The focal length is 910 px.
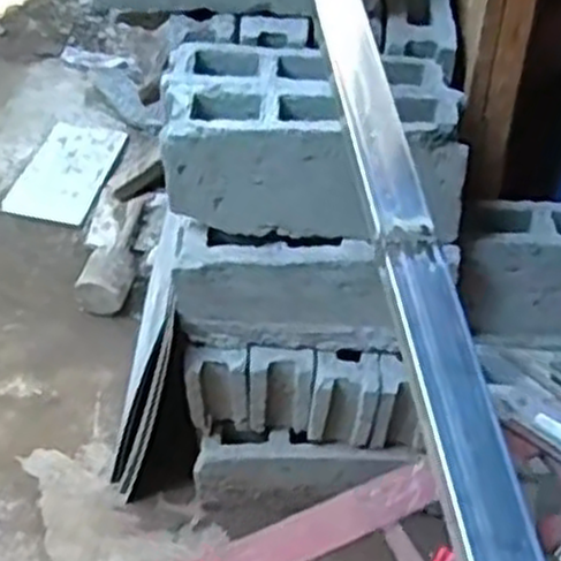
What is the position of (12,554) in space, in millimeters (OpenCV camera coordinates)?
(-463, 473, 1570)

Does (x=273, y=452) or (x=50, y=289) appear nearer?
(x=273, y=452)

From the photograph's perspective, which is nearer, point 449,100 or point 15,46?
point 449,100

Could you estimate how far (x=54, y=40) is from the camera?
8.619ft

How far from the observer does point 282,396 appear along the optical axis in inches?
57.22

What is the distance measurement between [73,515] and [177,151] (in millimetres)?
775

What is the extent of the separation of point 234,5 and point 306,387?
58.8 centimetres

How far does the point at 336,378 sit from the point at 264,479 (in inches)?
9.88

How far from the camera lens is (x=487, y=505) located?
1.987 feet

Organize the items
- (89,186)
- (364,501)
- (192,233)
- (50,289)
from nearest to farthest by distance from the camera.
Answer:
(364,501), (192,233), (50,289), (89,186)

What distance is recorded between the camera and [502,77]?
1213 mm

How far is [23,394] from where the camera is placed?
5.987ft

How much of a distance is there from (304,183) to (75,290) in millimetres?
880

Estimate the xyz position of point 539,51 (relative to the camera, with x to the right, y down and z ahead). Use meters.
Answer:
(0.386, -0.341, 1.347)

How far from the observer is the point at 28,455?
67.91 inches

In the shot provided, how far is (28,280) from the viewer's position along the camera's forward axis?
6.548 ft

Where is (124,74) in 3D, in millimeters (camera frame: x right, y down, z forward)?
(-428, -568, 2516)

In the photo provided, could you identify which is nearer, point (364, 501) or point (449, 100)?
point (364, 501)

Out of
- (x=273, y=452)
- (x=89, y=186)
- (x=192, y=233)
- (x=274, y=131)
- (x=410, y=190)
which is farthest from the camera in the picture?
(x=89, y=186)

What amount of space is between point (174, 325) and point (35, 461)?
1.782ft

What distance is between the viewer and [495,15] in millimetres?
1156

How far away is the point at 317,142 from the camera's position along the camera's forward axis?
114.9cm

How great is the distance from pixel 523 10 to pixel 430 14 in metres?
0.200
